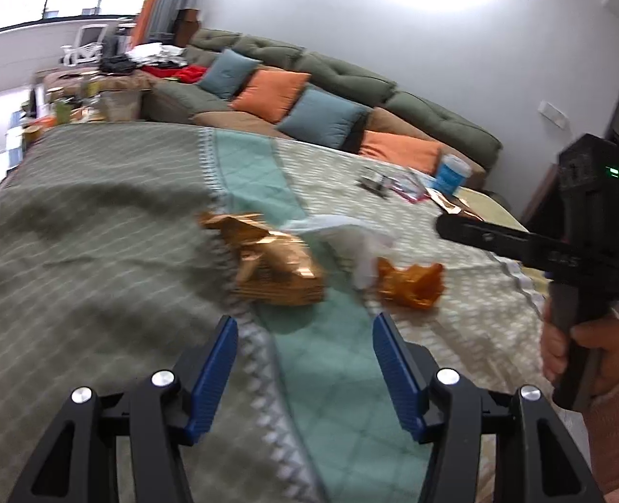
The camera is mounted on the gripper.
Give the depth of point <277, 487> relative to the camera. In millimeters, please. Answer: 101 mm
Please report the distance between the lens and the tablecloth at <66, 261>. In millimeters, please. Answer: 139 mm
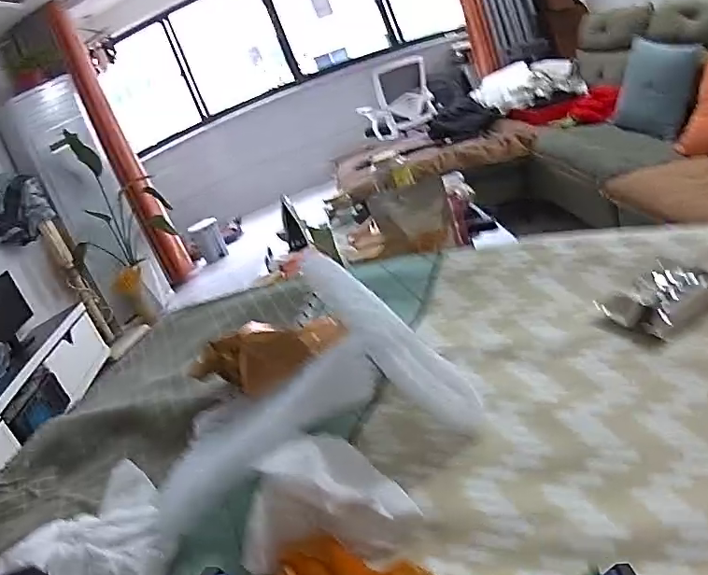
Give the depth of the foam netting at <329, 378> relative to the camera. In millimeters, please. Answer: 236 mm
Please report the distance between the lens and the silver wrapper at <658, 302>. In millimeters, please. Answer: 258 mm
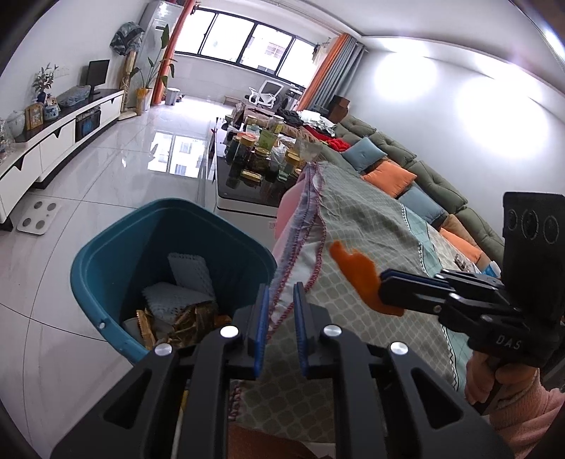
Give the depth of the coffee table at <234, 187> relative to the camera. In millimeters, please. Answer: 882 mm
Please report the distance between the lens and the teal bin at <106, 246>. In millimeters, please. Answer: 185 mm
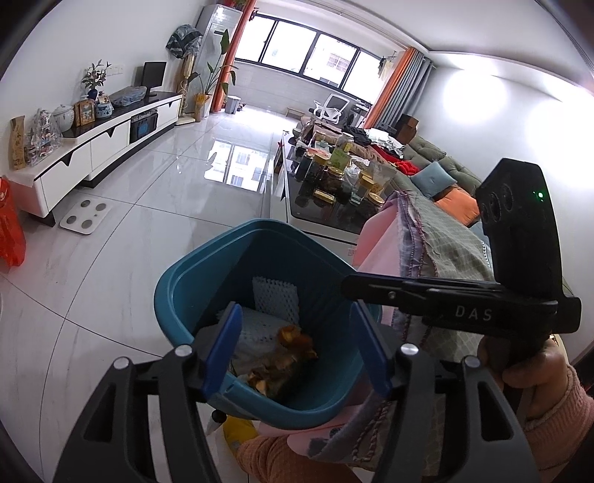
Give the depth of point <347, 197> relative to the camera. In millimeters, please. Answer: 1076 mm
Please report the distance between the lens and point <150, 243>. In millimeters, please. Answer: 966 mm
